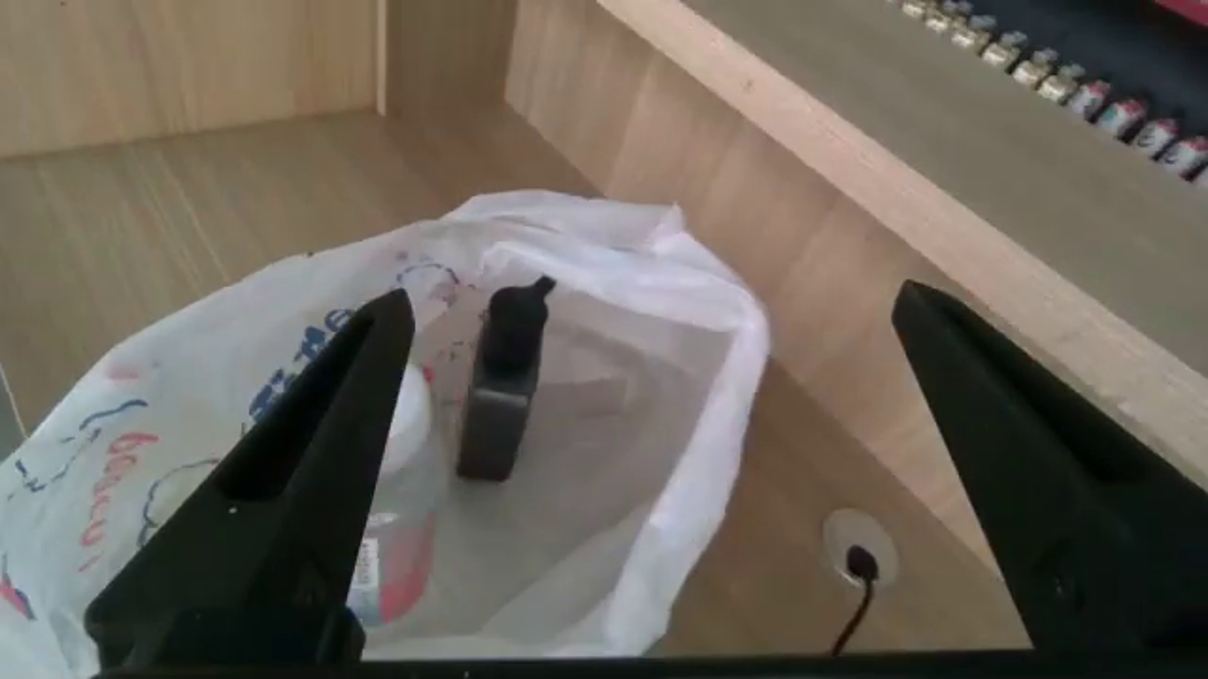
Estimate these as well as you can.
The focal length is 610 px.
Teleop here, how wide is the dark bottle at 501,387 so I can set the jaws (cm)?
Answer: 3.5 cm
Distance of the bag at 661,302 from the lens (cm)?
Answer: 33.4 cm
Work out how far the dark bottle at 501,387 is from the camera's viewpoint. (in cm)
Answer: 32.2 cm
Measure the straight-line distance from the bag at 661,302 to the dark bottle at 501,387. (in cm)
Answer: 9.8 cm
